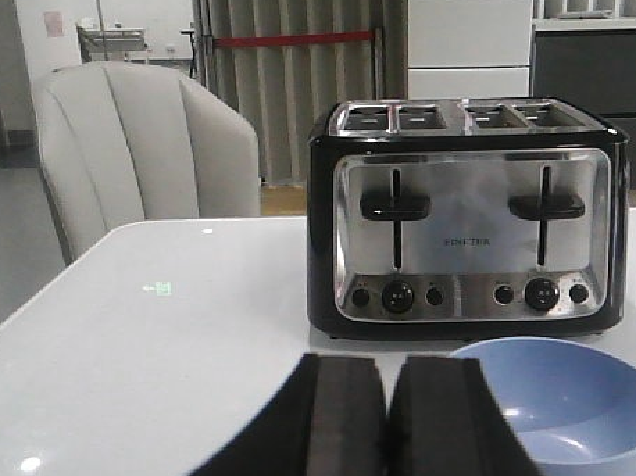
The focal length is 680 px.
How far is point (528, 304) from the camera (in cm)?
54.9
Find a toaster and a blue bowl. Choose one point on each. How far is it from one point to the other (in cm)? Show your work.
Toaster: pixel (468, 219), depth ≈ 53.5 cm
Blue bowl: pixel (579, 414), depth ≈ 43.9 cm
Offset in the image plane ≈ 14.3 cm
Depth offset = 53.5 - 43.9 = 9.6 cm
Straight-line distance = √(offset in the image plane² + depth offset²) = √(14.3² + 9.6²) = 17.2 cm
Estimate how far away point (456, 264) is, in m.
0.548
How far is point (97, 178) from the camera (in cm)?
151.7
